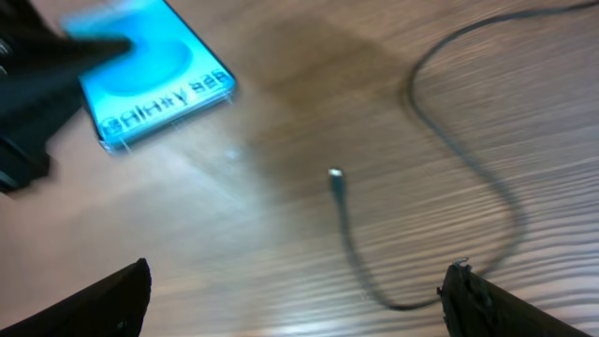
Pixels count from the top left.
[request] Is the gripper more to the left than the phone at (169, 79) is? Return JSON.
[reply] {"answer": false}
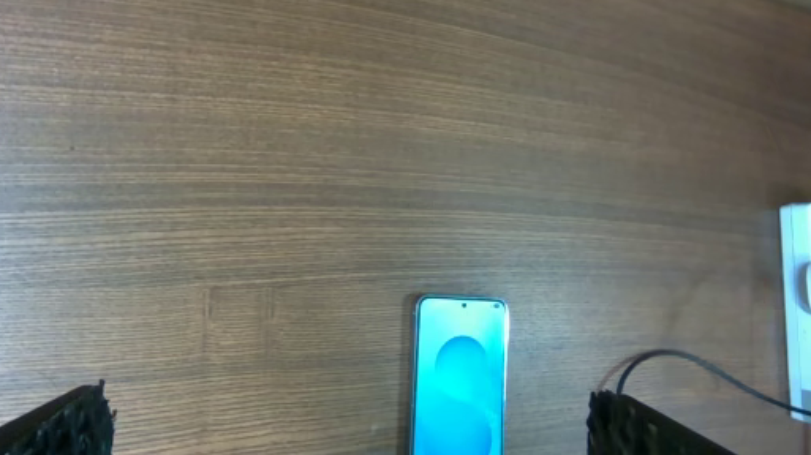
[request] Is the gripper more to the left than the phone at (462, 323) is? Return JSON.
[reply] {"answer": true}
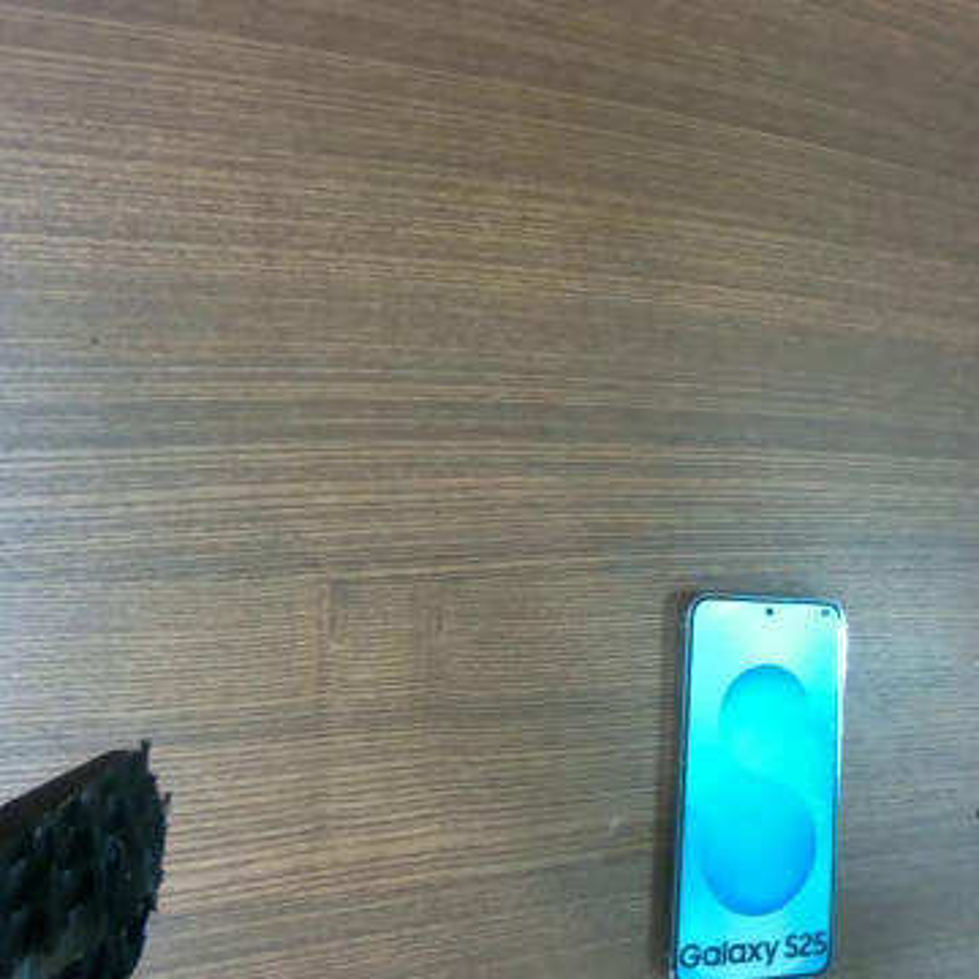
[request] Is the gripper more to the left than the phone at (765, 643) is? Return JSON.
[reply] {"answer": true}
